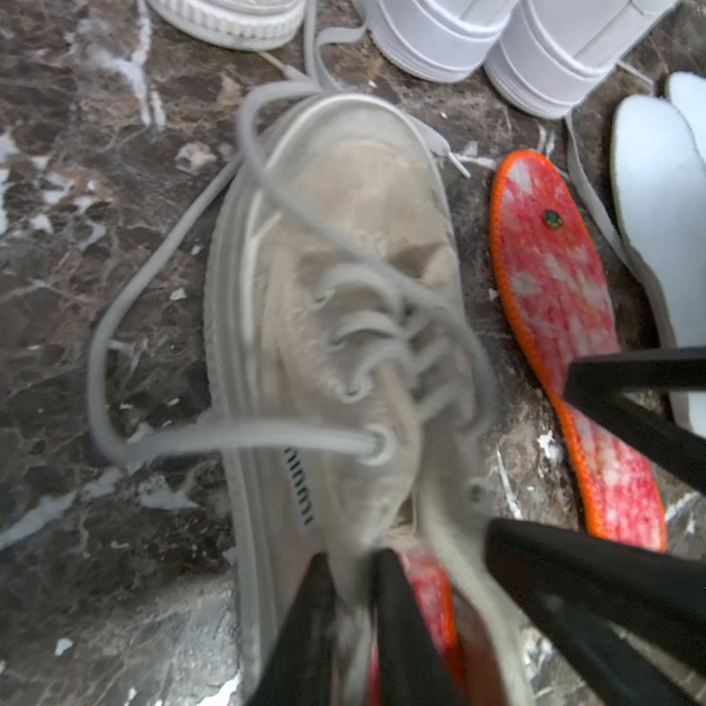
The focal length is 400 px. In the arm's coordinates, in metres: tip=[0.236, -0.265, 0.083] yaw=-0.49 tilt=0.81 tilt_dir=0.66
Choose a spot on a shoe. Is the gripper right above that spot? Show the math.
Shoe: at (253, 25)
Where the gripper would land: (347, 566)
Gap right in the image ≈ -0.024 m
Gap up in the image ≈ 0.196 m
Image right, in the arm's axes = (cos(yaw), sin(yaw)) = (cos(-0.49), sin(-0.49)) = (0.882, -0.471)
Image up, in the arm's axes = (-sin(yaw), cos(yaw)) = (0.471, 0.882)
Move = gap right × image right + gap up × image up = -0.024 × (0.882, -0.471) + 0.196 × (0.471, 0.882) = (0.071, 0.184) m
New position = tip + move = (0.236, -0.265) + (0.071, 0.184) = (0.307, -0.081) m
Length of the move = √(0.071² + 0.184²) = 0.197 m
Lined up (within 0.02 m)? 0.197 ≥ 0.02, so no
